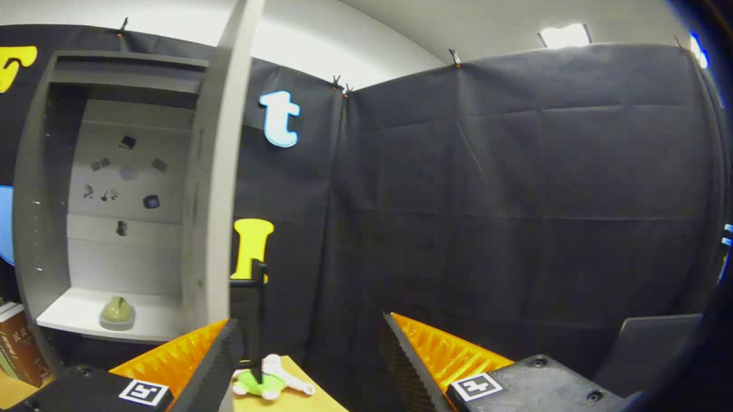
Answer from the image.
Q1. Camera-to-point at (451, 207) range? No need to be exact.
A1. around 952 millimeters

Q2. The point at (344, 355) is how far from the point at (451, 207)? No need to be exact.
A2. around 887 millimeters

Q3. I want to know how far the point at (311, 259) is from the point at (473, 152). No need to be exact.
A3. around 867 millimeters

